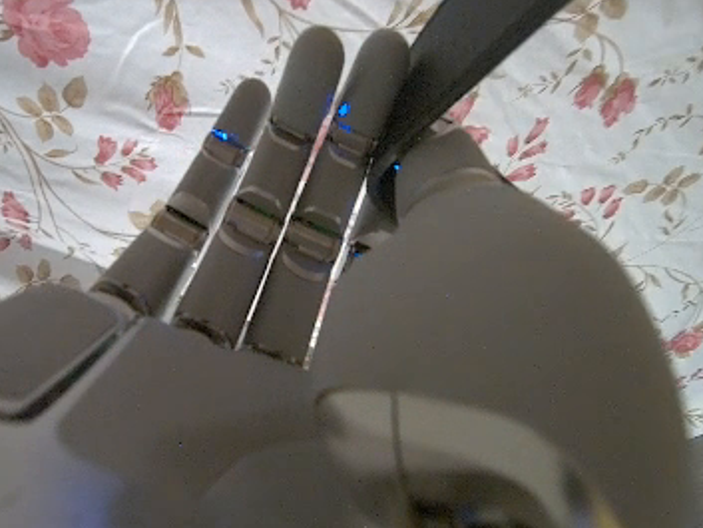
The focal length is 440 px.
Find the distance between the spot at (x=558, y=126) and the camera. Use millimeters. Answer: Looks like 420 millimeters.
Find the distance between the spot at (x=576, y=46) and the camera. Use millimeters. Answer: Looks like 371 millimeters.
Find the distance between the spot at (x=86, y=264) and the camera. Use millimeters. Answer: Looks like 487 millimeters.
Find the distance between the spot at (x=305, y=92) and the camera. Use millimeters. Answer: Looks like 112 millimeters.
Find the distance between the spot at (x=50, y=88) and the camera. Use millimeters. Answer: Looks like 331 millimeters.
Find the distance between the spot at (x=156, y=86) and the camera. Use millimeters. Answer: Looks like 343 millimeters.
